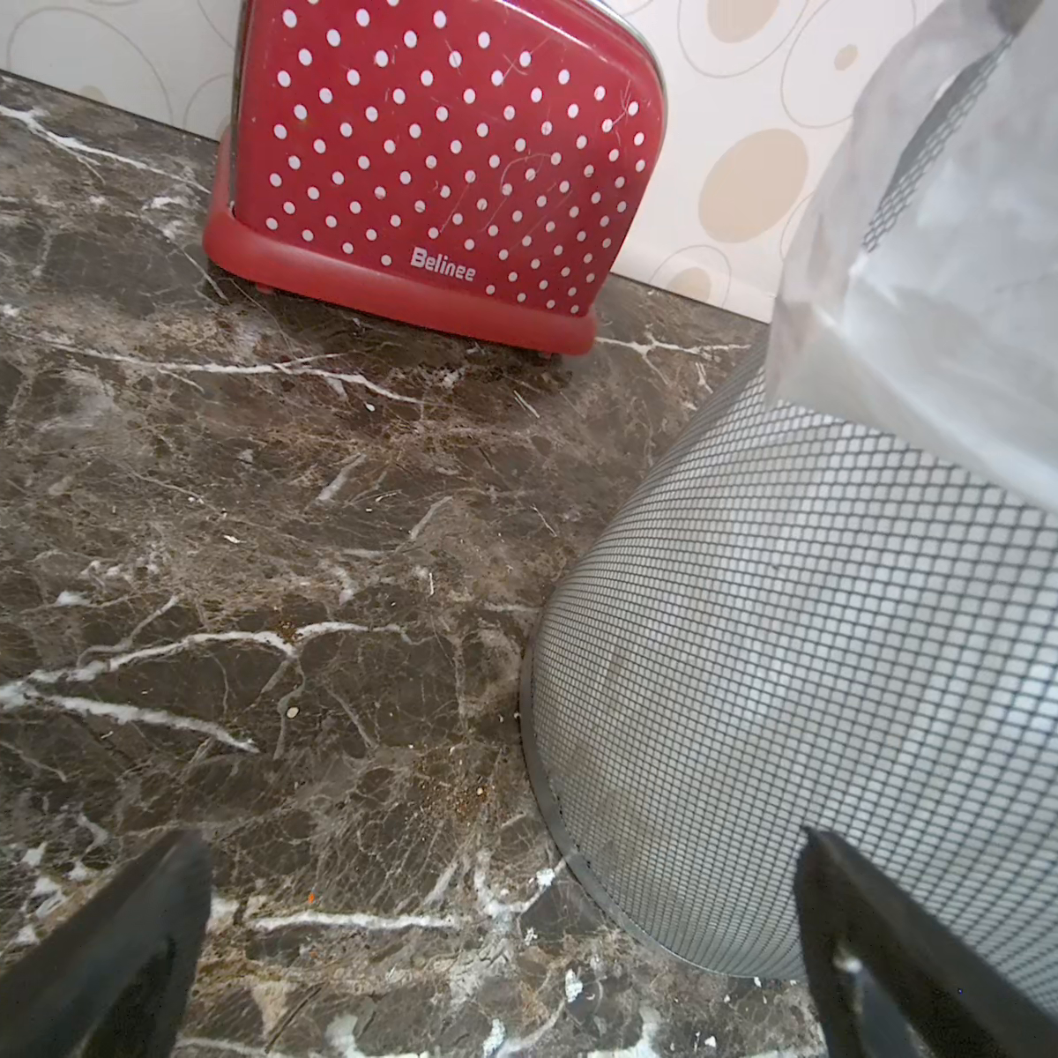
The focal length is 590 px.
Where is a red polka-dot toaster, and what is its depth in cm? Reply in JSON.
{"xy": [441, 145], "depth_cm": 33.2}
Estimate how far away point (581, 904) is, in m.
0.27
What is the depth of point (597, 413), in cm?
46.0
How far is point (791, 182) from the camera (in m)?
0.58
